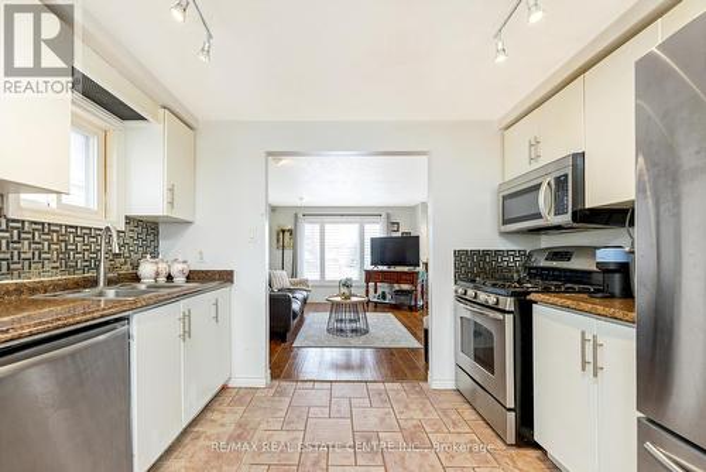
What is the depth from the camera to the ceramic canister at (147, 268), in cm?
262.3
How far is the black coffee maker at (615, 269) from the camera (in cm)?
174.0
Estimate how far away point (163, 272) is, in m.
2.713
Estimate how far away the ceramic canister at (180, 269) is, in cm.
280.3
